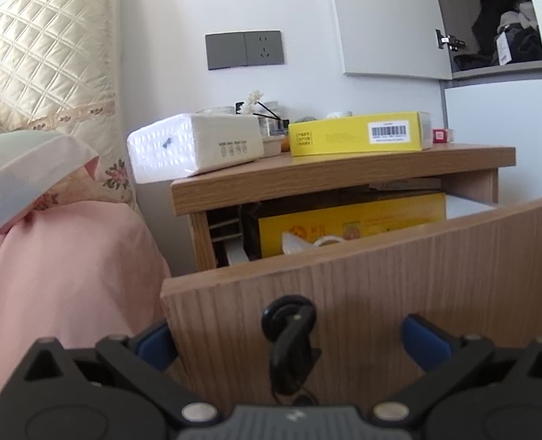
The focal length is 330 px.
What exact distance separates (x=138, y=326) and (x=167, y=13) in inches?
25.68

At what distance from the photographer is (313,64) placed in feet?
2.322

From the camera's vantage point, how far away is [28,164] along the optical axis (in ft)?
0.873

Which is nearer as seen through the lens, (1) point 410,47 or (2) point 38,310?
(2) point 38,310

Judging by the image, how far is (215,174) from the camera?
295 mm

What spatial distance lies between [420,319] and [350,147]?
254mm

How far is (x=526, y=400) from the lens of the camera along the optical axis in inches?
1.80

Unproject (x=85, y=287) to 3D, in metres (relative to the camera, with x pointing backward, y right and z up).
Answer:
(-0.223, -0.147, -0.050)

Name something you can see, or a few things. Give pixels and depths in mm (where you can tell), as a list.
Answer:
- white tissue pack (195, 150): 283 mm
- yellow carton (358, 133): 331 mm
- black key (290, 326)

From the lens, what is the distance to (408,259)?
0.431 ft

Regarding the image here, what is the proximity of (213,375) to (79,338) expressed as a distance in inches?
4.41

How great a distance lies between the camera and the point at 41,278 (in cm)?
18.5

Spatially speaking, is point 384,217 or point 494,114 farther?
point 494,114

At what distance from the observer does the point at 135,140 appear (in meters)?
0.309

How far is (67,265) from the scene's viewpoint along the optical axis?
0.224 meters

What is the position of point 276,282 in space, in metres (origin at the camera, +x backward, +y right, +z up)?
(-0.121, 0.002, -0.024)

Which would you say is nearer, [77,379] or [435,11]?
[77,379]

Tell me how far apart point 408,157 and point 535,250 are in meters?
0.160
